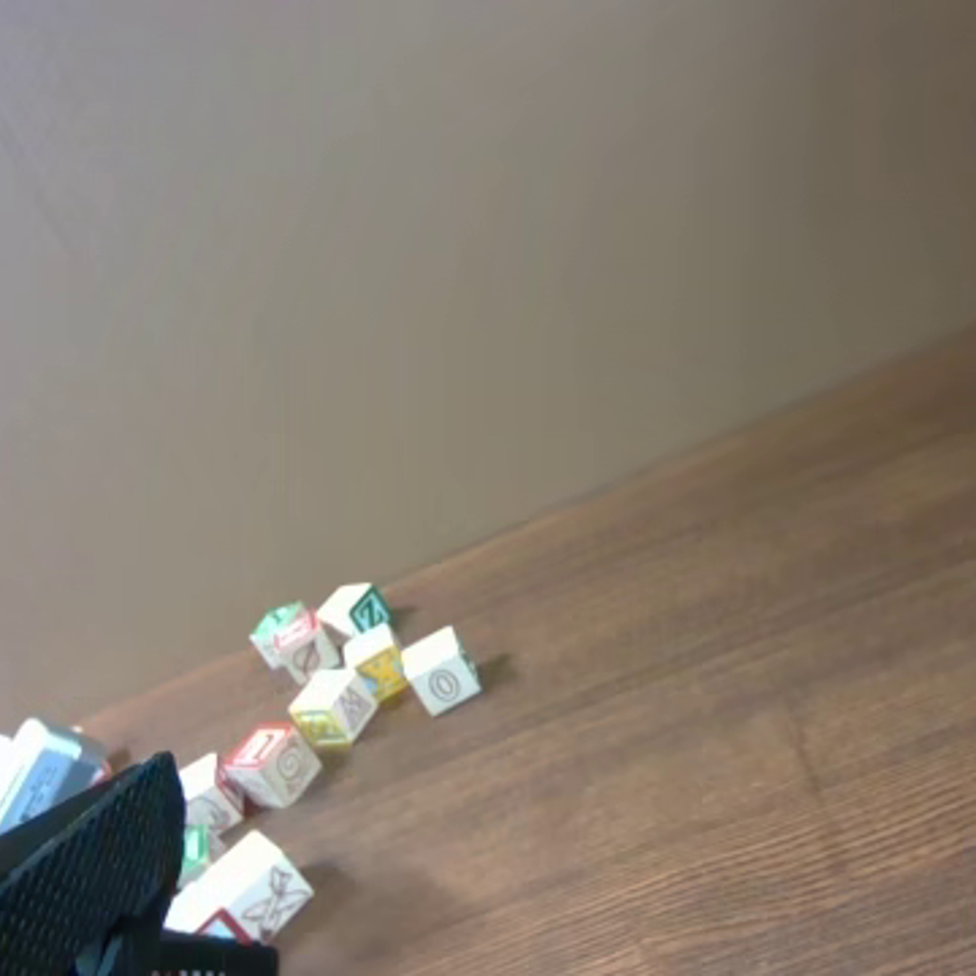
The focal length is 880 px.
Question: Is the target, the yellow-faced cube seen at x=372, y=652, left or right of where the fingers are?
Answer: left

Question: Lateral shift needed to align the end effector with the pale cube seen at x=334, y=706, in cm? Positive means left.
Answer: 14.9

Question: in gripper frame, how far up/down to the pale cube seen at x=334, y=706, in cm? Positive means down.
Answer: 23.3

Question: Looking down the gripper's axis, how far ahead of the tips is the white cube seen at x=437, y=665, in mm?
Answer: 308

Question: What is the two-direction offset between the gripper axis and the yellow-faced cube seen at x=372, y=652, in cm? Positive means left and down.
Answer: [13.5, 22.0]

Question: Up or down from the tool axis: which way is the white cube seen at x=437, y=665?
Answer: down

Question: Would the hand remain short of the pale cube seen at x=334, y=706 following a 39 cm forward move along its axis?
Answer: no

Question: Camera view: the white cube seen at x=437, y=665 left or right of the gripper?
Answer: left

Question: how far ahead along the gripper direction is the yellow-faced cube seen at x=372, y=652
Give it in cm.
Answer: 34.0

